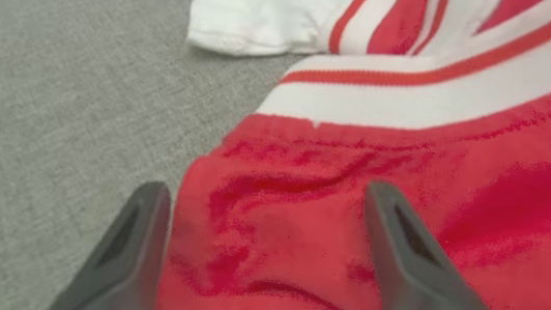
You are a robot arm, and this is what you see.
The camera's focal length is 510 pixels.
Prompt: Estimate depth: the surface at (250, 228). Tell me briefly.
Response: That's 10.8 cm.

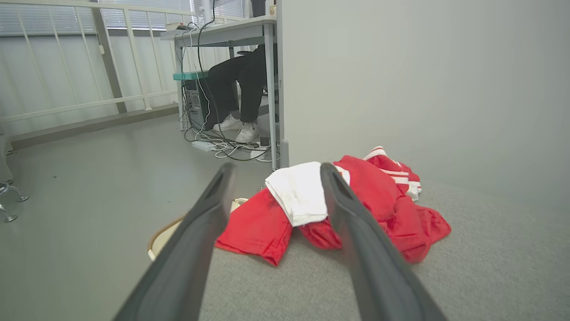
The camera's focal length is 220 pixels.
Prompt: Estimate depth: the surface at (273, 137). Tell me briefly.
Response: That's 118.2 cm.

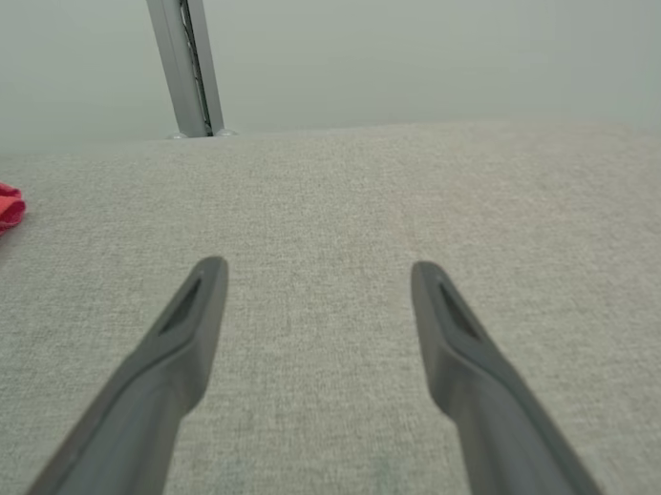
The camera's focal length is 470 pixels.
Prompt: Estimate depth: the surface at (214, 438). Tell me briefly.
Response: That's 15.3 cm.

